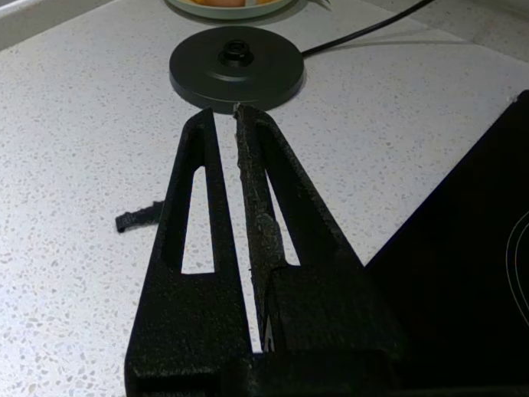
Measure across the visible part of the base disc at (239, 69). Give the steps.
Physical size ≈ 14.0 cm
Edges: (168, 69), (305, 69)
Size in pixels = 305 - 168 = 137 px
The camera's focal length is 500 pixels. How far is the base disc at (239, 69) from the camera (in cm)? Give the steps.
Distance = focal length · physical size / size in pixels = 500 · 14.0 / 137 = 51.1 cm
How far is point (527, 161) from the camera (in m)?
0.418
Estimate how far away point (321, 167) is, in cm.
42.4
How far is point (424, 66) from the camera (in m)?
0.523
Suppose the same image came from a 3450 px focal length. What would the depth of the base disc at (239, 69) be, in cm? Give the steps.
Distance = focal length · physical size / size in pixels = 3450 · 14.0 / 137 = 352.6 cm
